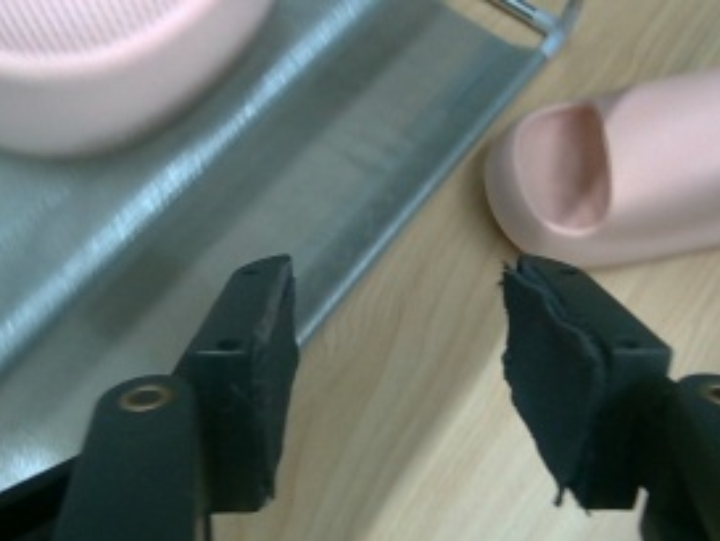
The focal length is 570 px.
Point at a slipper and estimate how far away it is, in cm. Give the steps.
Position in the image: (679, 164)
Edges: (683, 77), (705, 248)
Apparent span = √((705 − 683)² + (248 − 77)²) = 172 px
True span ≈ 9.5 cm
Distance from the camera = focal length × true span ÷ apparent span = 570 × 9.5 ÷ 172 = 31.5 cm
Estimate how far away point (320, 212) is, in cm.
34.0
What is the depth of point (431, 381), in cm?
31.0
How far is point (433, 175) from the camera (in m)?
0.353
